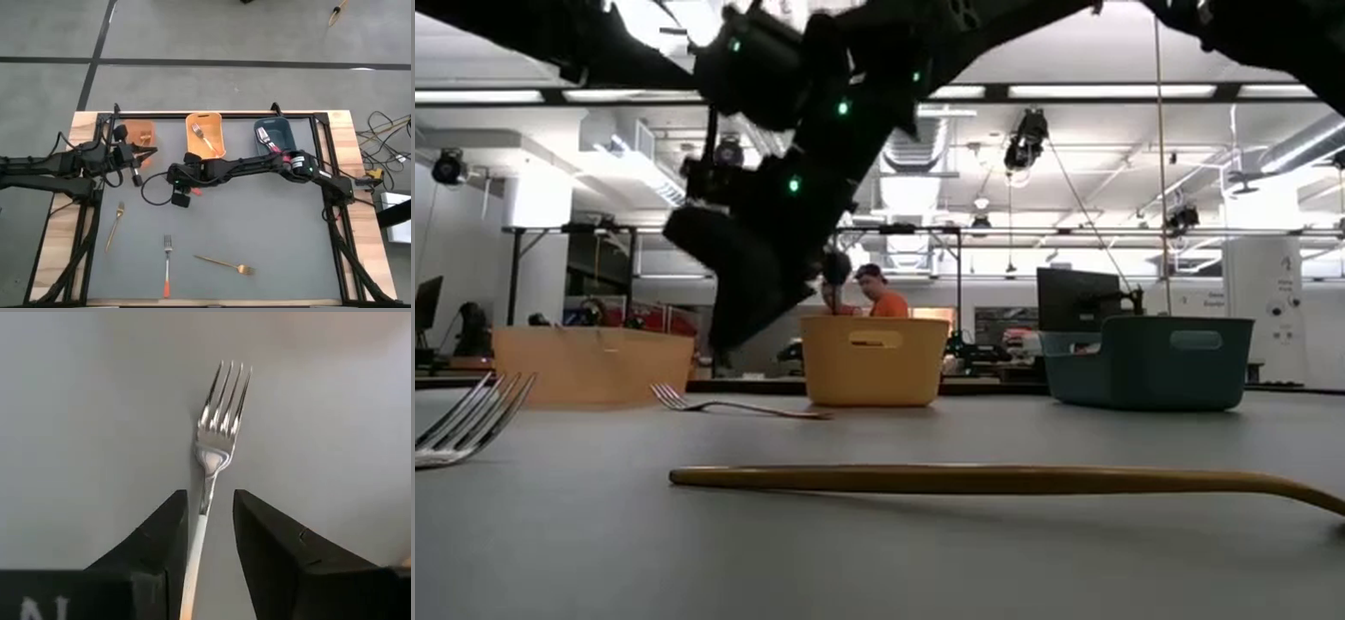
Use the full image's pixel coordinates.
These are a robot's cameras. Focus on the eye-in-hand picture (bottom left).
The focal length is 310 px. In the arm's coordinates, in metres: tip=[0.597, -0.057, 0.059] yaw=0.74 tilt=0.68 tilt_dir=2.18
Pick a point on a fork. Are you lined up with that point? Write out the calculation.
Fork: pixel (214, 455)
Spot straight below the gripper: (202, 517)
Offset right in the picture ≈ 0.006 m
Offset up in the picture ≈ 0.031 m
Picture right, in the arm's axes = (cos(yaw), sin(yaw)) = (cos(0.74), sin(0.74)) = (0.738, 0.674)
Picture up, in the arm's axes = (-sin(yaw), cos(yaw)) = (-0.674, 0.738)
Move = offset right × picture right + offset up × picture up = 0.006 × (0.738, 0.674) + 0.031 × (-0.674, 0.738) = (-0.016, 0.027) m
New position = tip + move = (0.597, -0.057) + (-0.016, 0.027) = (0.581, -0.030) m
Length of the move = √((-0.016)² + 0.027²) = 0.031 m
Lined up (within 0.02 m)? 0.031 ≥ 0.02, so no
